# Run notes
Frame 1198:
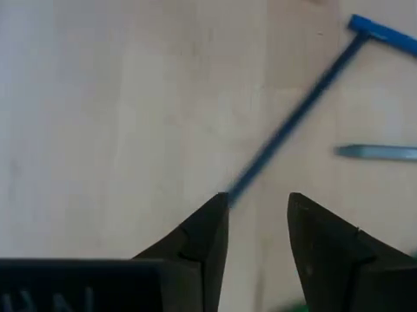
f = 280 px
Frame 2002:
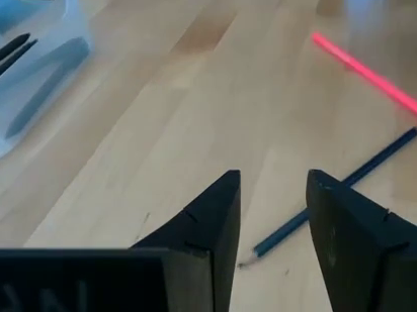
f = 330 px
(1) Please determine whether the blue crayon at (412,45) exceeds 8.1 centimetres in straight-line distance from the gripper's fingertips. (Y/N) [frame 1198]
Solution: Y
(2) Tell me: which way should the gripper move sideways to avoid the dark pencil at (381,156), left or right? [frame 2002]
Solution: left
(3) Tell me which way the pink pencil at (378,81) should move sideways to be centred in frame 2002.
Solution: left
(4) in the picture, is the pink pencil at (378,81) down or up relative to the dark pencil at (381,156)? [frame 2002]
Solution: up
